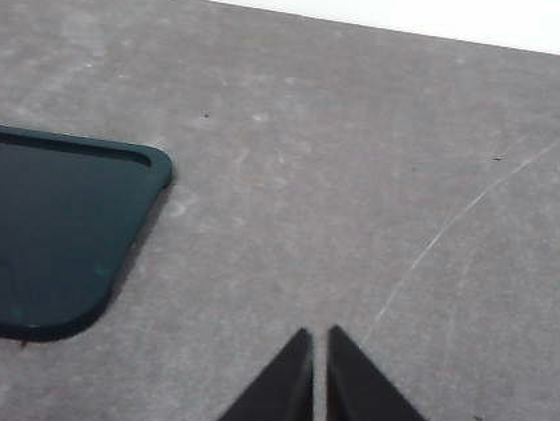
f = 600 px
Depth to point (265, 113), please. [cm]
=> Approximately 46.5 centimeters.
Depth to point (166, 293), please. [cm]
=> Approximately 29.3 centimeters.
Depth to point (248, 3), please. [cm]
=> Approximately 67.7 centimeters.
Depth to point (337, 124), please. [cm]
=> Approximately 46.3 centimeters.
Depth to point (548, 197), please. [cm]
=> Approximately 40.7 centimeters.
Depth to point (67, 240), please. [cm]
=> Approximately 31.5 centimeters.
